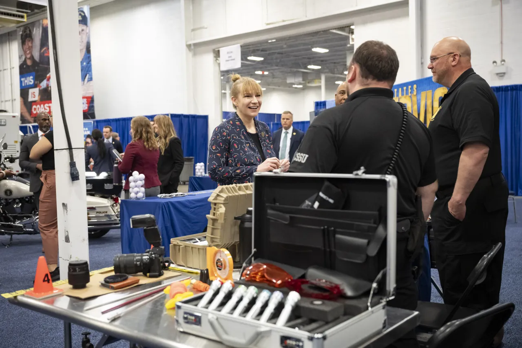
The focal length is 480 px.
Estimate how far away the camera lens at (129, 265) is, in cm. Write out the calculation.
Edge pixels: (113, 265), (149, 262)
Real size across the view ≈ 12.5 cm
Size in the image = √((149 − 113)² + (265 − 262)²) = 36 px
Distance = focal length × real size / size in the image = 480 × 12.5 / 36 = 166.7 cm
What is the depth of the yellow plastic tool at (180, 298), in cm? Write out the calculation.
Edge pixels: (166, 308), (190, 291)
Real size across the view ≈ 8.5 cm
Size in the image = √((190 − 166)² + (308 − 291)²) = 29 px
Distance = focal length × real size / size in the image = 480 × 8.5 / 29 = 140.7 cm
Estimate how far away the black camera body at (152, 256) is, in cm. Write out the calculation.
Edge pixels: (147, 214), (147, 277)
Real size across the view ≈ 22.1 cm
Size in the image = 277 − 214 = 63 px
Distance = focal length × real size / size in the image = 480 × 22.1 / 63 = 168.4 cm
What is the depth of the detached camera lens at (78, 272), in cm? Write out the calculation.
Edge pixels: (78, 260), (78, 288)
Real size across the view ≈ 9.3 cm
Size in the image = 288 − 260 = 28 px
Distance = focal length × real size / size in the image = 480 × 9.3 / 28 = 159.4 cm
